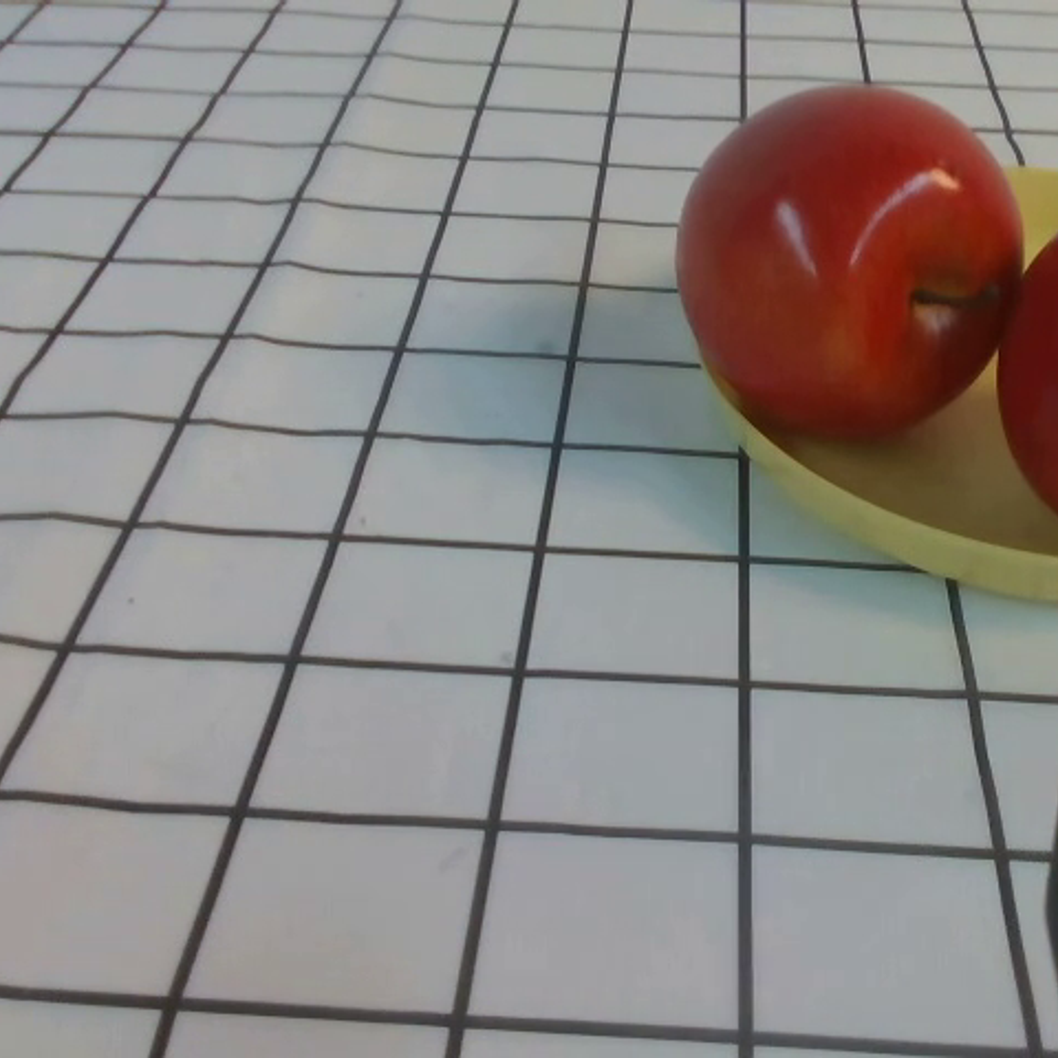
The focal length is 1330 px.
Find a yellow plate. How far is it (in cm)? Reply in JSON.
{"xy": [940, 497], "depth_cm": 33.3}
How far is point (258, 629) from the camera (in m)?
0.300
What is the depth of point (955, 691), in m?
0.287
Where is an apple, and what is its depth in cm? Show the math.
Pixel: (851, 258)
Opposite edges: (849, 87), (849, 437)
Size in pixels = 437 - 87 = 350 px
Real size ≈ 8.0 cm
Distance = focal length × real size / size in pixels = 1330 × 8.0 / 350 = 30.4 cm
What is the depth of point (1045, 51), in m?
0.555
